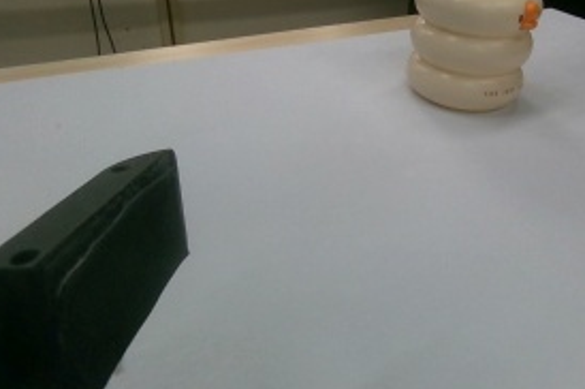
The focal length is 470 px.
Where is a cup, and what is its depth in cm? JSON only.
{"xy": [477, 39], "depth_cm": 35.5}
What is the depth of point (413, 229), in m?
0.260
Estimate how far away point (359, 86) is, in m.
0.418
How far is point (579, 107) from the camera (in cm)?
41.2
